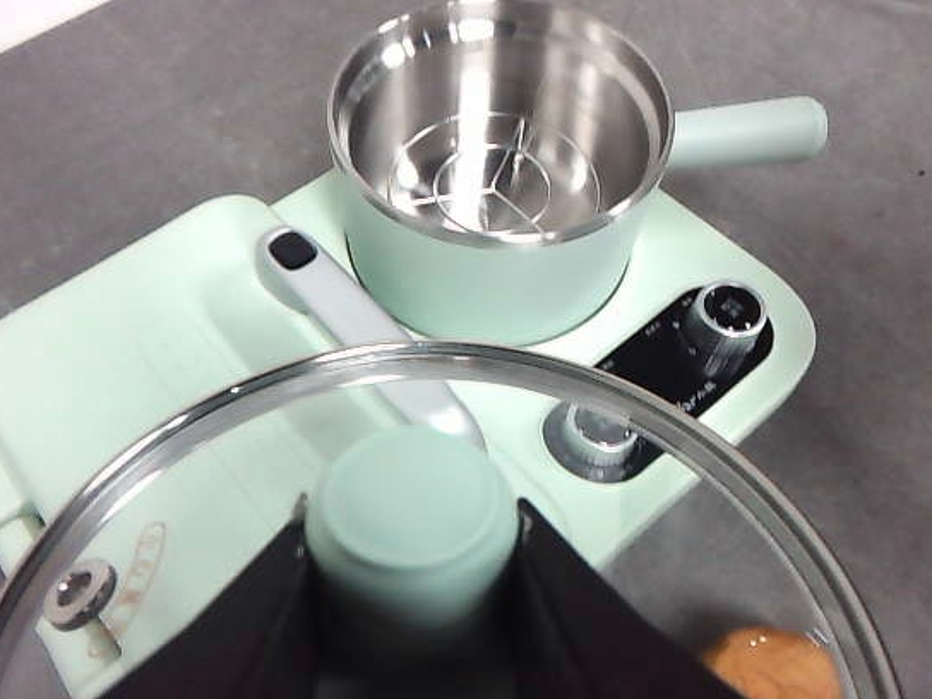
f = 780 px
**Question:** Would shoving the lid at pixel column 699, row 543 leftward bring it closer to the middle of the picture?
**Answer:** Yes

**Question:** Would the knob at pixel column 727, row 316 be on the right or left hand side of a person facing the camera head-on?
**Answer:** Left

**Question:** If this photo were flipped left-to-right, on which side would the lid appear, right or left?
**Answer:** Left

